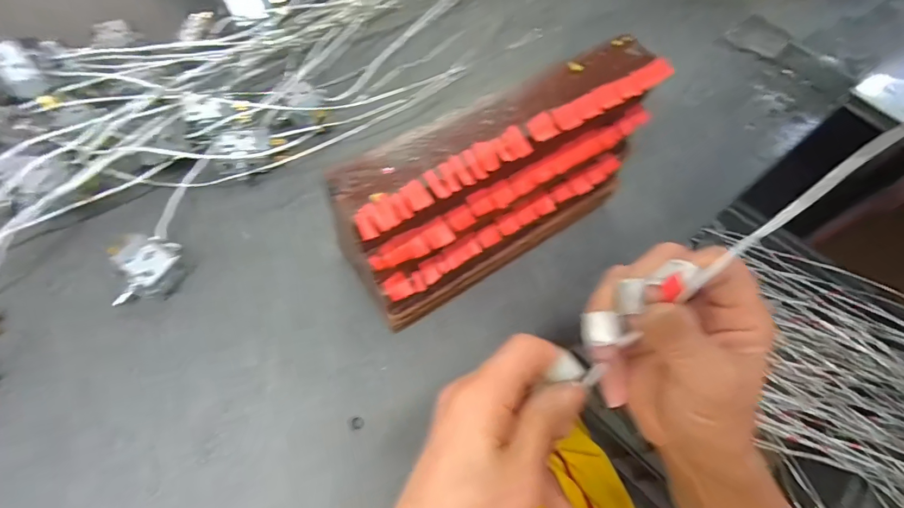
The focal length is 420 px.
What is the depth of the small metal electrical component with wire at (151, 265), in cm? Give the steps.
Edges: (114, 267), (185, 267)
Real size ≈ 5.8 cm
Size in the image = 185 - 114 = 71 px
Distance from the camera = focal length × real size / size in the image = 420 × 5.8 / 71 = 34.3 cm
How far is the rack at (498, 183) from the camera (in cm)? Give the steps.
Edges: (350, 260), (673, 66)
Real size ≈ 28.0 cm
Size in the image = √((673 - 350)² + (260 - 66)²) = 377 px
Distance from the camera = focal length × real size / size in the image = 420 × 28.0 / 377 = 31.2 cm
